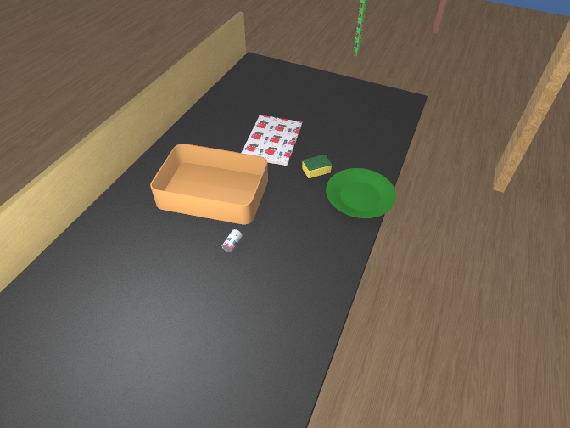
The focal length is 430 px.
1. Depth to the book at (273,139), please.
1.57 meters from the camera.
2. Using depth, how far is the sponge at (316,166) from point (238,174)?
Around 0.27 meters, point to point.
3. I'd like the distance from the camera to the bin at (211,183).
1.43 meters or so.
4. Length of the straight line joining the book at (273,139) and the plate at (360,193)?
The distance is about 0.39 meters.
